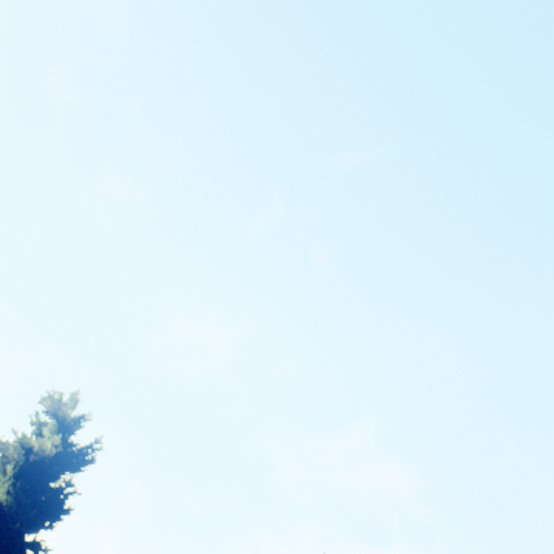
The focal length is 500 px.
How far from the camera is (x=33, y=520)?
17.9 m

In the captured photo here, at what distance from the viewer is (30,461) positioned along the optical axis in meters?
18.1

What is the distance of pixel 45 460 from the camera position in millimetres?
18546

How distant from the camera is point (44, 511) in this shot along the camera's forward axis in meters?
17.7

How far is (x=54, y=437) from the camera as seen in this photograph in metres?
18.3

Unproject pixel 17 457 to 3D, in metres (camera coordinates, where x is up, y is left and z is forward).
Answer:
(-7.53, 10.87, 18.58)

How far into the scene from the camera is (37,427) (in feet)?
64.7

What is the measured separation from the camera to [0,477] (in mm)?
16891

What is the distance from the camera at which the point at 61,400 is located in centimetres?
2199

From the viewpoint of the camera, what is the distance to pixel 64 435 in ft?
65.6
